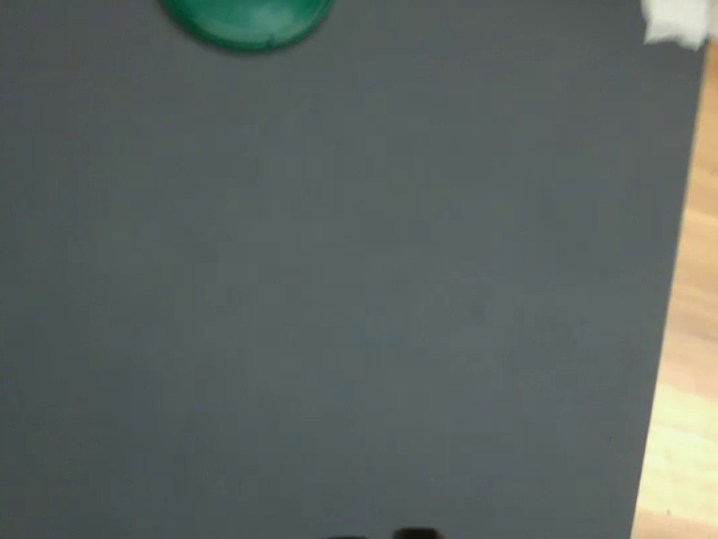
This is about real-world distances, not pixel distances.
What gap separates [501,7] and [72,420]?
0.288 meters

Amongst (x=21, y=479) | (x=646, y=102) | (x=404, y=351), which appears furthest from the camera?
(x=646, y=102)

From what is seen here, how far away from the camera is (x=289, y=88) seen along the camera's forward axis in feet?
1.272

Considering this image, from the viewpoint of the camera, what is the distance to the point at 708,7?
0.445 m

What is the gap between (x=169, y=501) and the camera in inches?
12.92

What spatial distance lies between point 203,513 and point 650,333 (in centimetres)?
22.0

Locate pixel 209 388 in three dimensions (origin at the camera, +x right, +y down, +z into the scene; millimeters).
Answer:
(-64, 51, 343)

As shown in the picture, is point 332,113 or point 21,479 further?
point 332,113

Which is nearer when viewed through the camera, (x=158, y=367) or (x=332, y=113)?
(x=158, y=367)

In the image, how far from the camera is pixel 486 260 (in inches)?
14.99

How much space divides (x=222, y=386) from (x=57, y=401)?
6.7 centimetres

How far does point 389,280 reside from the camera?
0.370m

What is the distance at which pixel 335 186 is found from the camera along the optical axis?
37.8 centimetres

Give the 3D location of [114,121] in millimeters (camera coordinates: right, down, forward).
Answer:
(-111, -67, 368)

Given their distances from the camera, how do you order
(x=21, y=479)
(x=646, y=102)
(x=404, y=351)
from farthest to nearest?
(x=646, y=102) > (x=404, y=351) > (x=21, y=479)

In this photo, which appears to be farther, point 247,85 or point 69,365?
point 247,85

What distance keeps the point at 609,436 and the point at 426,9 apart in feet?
0.741

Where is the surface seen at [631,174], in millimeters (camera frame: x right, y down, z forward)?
(135, -47, 407)

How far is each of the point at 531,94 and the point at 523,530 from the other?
0.210 metres

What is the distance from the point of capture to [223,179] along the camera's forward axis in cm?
36.9

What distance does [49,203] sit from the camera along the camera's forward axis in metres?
0.353

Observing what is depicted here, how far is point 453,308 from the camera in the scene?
372mm
